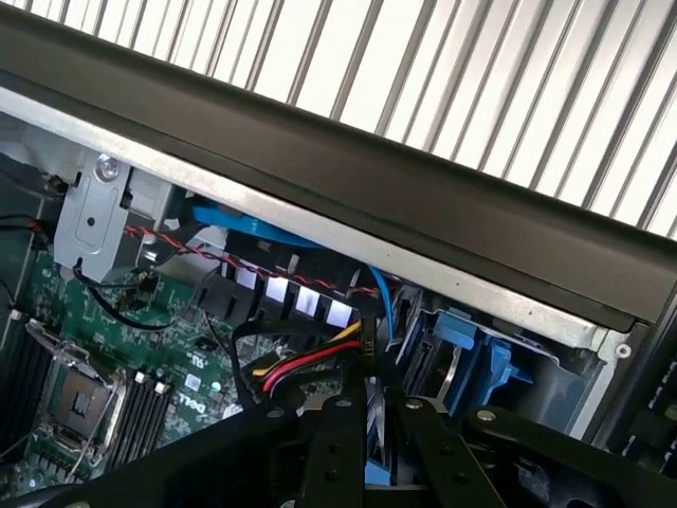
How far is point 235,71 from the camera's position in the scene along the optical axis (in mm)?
356

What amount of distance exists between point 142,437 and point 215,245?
0.227 meters

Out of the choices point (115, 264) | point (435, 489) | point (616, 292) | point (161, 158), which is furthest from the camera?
point (115, 264)

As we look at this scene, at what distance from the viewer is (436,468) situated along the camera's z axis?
7.7cm

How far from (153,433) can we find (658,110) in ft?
1.566

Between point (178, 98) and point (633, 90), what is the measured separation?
0.309 metres

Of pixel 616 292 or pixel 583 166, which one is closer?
pixel 616 292

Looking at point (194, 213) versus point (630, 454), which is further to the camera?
point (630, 454)

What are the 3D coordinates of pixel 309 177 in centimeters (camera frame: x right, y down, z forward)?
(-1.1, -3.2, 16.6)

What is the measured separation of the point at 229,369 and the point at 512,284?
0.266 metres

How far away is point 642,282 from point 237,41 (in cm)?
34.4

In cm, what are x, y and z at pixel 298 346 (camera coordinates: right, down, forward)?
(-2.4, 5.4, 25.8)

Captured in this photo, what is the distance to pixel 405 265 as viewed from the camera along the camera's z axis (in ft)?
0.531

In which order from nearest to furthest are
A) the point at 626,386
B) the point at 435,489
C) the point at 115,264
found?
the point at 435,489 < the point at 115,264 < the point at 626,386

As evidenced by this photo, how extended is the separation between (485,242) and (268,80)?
0.885ft

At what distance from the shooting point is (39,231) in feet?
1.159

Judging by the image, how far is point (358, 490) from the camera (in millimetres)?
70

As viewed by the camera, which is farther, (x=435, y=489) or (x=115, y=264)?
(x=115, y=264)

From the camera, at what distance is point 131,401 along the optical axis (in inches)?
14.55

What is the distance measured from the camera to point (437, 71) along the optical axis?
323 mm

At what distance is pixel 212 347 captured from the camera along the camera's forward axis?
13.63 inches

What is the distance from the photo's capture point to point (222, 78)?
0.359 m

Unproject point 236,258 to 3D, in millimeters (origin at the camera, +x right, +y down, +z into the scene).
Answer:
(-62, 0, 254)
